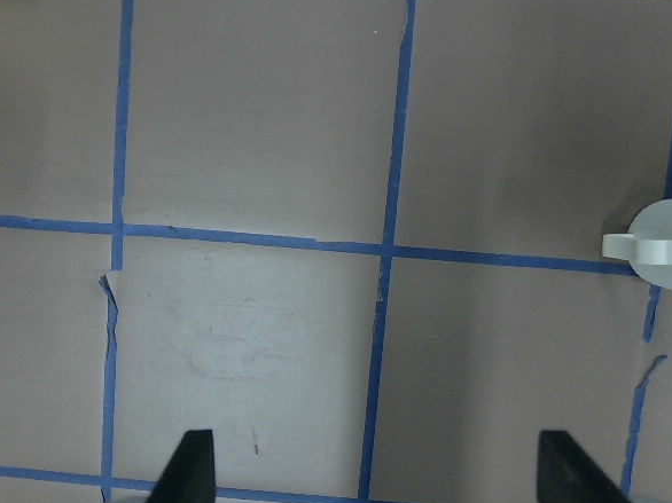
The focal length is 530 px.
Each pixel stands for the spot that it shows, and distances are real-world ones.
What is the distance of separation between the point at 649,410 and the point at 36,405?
1.845 feet

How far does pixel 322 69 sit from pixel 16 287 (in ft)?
1.103

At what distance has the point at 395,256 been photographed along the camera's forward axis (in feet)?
1.551

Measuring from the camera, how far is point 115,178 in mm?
468

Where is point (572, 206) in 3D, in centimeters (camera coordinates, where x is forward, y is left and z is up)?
(46.9, -20.8, 3.9)

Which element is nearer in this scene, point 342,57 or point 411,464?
point 342,57

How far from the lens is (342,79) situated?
459mm

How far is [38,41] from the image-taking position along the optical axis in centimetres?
45.8

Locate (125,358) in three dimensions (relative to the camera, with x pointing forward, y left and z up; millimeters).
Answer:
(482, 192, -97)

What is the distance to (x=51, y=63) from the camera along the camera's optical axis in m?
0.459

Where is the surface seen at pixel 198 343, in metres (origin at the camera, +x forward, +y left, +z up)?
(0.481, 0.124, -0.083)

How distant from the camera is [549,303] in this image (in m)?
0.476

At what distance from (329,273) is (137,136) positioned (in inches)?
8.16

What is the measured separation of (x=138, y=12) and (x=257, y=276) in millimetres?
250

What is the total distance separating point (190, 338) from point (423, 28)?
341mm

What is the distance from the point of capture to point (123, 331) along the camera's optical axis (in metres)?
0.480

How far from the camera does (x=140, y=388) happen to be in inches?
19.08

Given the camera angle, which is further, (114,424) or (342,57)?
(114,424)

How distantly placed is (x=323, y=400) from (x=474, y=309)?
0.159m

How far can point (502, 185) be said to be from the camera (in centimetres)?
46.7
